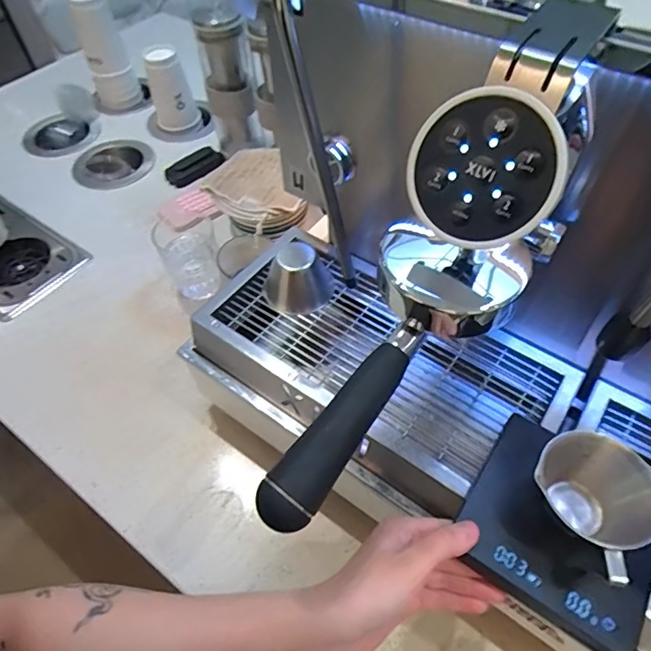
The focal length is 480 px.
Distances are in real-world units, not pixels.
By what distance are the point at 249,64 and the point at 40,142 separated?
51.4 cm

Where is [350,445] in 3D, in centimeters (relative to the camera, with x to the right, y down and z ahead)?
(1.5, 7.1, 28.8)

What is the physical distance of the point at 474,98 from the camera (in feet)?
0.796

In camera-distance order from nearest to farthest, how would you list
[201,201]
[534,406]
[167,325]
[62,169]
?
[534,406] → [167,325] → [201,201] → [62,169]

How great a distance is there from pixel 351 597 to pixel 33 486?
4.583 feet

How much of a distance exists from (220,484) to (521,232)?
447 mm

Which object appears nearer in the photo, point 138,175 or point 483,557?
point 483,557

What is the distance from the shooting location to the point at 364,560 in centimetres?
32.5

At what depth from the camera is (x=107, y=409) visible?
60.9 centimetres

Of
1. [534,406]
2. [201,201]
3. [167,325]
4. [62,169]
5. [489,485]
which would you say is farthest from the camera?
[62,169]

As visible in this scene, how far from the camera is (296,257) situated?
0.485 meters

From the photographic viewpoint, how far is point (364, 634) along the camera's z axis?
0.307 metres

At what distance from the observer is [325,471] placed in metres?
0.279

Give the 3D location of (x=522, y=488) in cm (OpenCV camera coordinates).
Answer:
(14.4, 12.0, 35.6)

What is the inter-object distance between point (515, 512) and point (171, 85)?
3.004ft

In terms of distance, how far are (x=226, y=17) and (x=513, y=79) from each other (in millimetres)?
653

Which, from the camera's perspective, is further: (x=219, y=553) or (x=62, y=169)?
(x=62, y=169)

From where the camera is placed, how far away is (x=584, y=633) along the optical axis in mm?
306

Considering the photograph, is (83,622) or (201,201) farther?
(201,201)

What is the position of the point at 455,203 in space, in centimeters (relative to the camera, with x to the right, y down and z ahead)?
(7.0, -6.6, 26.1)

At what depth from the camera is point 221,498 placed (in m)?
0.550

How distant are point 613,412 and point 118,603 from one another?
0.416 m

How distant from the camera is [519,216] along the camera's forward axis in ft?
0.808
